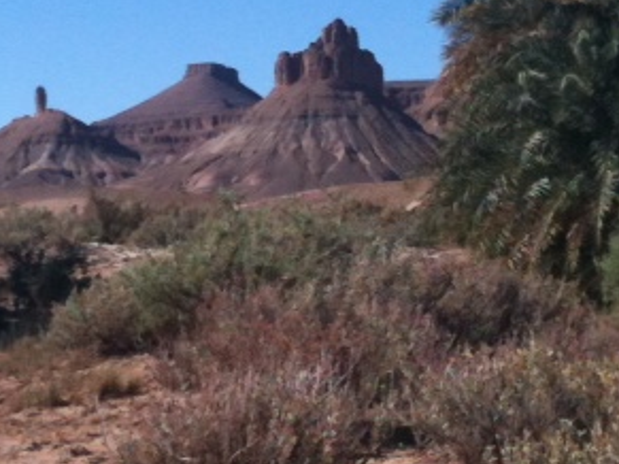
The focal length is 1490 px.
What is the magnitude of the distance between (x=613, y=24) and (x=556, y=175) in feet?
7.36

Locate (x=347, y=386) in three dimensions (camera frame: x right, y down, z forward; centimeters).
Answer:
(24, 98, 963)

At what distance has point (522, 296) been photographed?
14.2 m

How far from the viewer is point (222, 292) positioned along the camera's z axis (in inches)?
519

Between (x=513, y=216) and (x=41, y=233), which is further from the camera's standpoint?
(x=41, y=233)

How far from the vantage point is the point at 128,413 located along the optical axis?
1177 centimetres

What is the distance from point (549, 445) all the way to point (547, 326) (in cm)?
484

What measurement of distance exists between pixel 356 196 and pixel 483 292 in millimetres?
35142

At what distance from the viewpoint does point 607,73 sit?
2012 centimetres

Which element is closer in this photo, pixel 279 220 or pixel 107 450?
pixel 107 450

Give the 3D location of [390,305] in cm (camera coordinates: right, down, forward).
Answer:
(66, 60, 1231)

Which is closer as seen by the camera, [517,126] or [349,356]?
[349,356]

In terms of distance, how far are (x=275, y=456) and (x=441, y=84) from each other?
17.2 meters

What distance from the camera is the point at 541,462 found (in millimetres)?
8239

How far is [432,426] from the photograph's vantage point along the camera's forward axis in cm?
933

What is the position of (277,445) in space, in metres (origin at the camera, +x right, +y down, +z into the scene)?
(-0.18, 1.18, 8.29)

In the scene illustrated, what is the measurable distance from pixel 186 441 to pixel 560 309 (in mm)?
6777

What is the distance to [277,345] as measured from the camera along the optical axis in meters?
10.5

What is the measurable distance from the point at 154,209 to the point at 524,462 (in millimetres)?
34893

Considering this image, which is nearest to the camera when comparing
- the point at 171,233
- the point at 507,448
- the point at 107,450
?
the point at 507,448

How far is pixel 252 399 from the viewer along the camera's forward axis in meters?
8.52

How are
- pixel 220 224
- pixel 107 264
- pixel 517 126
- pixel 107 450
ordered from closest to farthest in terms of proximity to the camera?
pixel 107 450
pixel 220 224
pixel 517 126
pixel 107 264

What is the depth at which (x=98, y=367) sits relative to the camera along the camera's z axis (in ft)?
47.2
